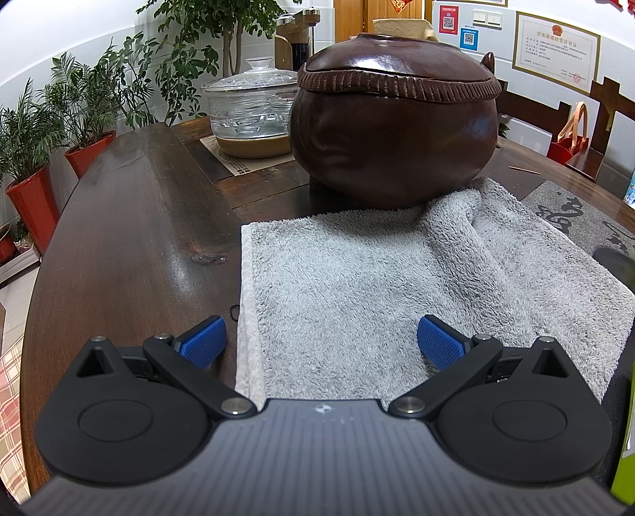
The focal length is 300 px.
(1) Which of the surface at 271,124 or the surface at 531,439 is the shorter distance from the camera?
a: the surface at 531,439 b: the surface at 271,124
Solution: a
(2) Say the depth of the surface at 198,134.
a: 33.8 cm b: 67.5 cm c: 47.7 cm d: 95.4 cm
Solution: c
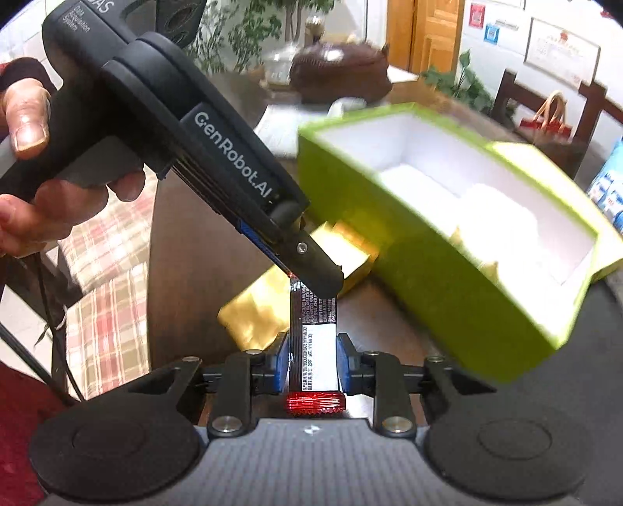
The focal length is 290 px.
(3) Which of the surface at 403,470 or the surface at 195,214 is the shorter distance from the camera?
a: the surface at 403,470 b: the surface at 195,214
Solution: a
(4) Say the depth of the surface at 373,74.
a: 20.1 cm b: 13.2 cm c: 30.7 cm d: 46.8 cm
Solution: d
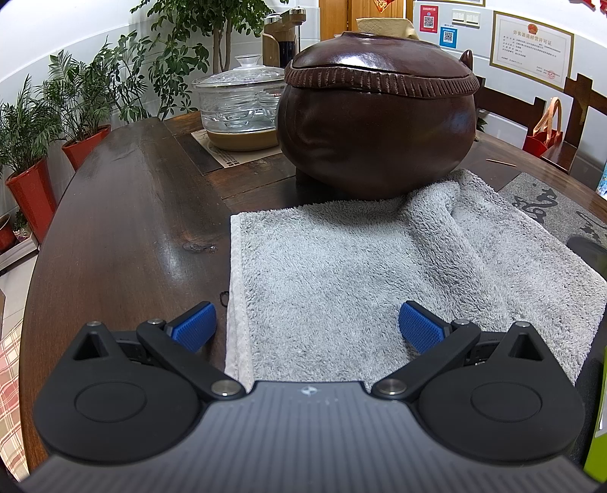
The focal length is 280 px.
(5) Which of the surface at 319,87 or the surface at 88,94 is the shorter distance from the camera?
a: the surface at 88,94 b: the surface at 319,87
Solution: b
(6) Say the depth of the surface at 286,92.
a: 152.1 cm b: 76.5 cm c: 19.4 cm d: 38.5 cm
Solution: c
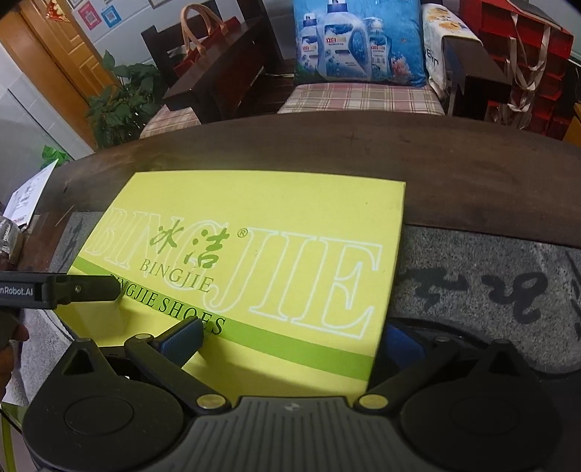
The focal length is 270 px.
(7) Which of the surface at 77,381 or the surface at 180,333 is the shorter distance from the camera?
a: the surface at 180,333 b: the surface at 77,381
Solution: b
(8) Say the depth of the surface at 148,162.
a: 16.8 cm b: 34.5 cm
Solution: b
